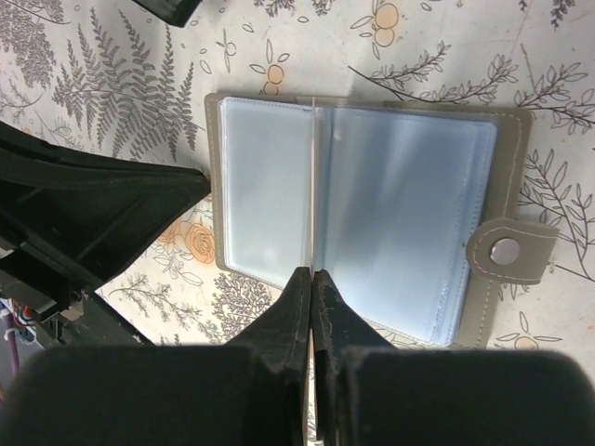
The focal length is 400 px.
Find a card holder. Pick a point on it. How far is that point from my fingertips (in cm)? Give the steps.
Where the fingertips would meet: at (313, 277), depth ≈ 14.9 cm
Card holder: at (362, 185), depth ≈ 18.5 cm
Ahead = object depth − fingertip depth = 18.5 − 14.9 = 3.6 cm
Right of the fingertips ≈ 2.2 cm
Down from the fingertips ≈ -3.8 cm
Distance = √(ahead² + right² + down²) = √(3.6² + 2.2² + (-3.8)²) = 5.7 cm
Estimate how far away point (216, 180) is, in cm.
23.4
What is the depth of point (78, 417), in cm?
3.0
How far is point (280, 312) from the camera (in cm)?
9.7
